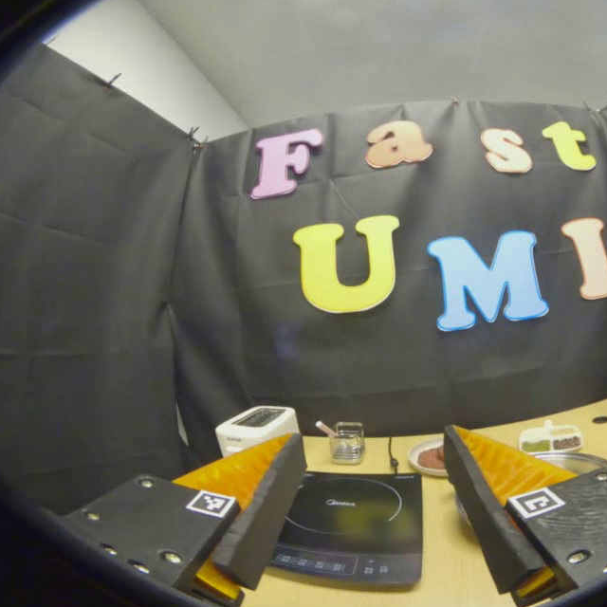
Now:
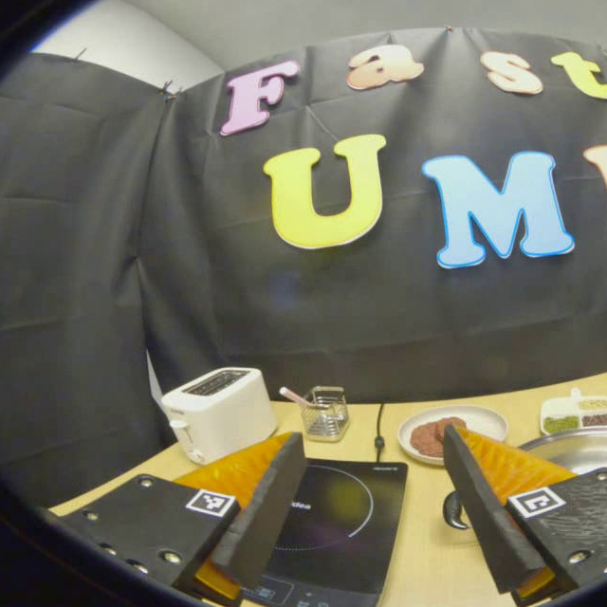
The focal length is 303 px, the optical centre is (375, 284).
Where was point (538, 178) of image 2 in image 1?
[521, 255]
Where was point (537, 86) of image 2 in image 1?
[527, 164]
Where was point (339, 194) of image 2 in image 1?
[359, 268]
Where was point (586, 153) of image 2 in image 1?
[563, 227]
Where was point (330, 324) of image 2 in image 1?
[348, 373]
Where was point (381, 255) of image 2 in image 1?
[392, 319]
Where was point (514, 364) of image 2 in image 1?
[497, 404]
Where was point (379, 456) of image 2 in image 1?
[396, 470]
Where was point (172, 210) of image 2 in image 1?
[204, 263]
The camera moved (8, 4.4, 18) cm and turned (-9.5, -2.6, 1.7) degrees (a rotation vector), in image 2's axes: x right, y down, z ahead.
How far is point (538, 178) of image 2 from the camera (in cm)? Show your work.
Match in image 1: (521, 255)
Lens distortion: too large to triangulate
Depth ≈ 67.1 cm
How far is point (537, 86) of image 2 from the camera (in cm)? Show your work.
Match in image 1: (527, 164)
Lens distortion: too large to triangulate
Depth ≈ 66.5 cm
